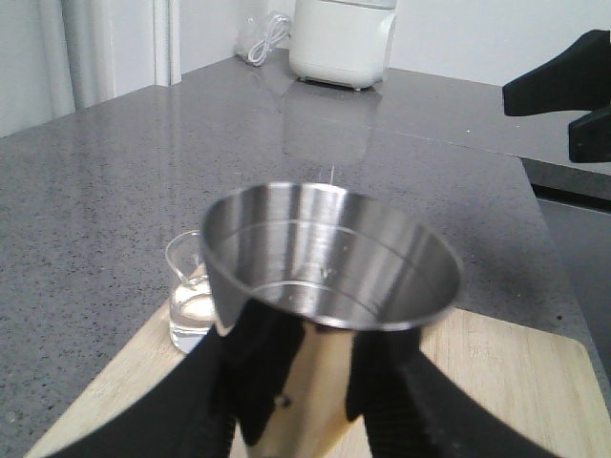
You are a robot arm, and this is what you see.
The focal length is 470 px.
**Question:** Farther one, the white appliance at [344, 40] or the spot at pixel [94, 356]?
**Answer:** the white appliance at [344, 40]

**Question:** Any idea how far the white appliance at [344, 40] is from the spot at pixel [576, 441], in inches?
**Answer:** 32.2 in

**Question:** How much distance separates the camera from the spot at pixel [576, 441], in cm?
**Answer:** 25.3 cm

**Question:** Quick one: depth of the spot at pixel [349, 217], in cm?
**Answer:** 10.3 cm

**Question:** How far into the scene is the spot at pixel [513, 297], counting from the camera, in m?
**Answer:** 0.398 m

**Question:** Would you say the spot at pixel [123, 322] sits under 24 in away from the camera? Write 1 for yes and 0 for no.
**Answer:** 1

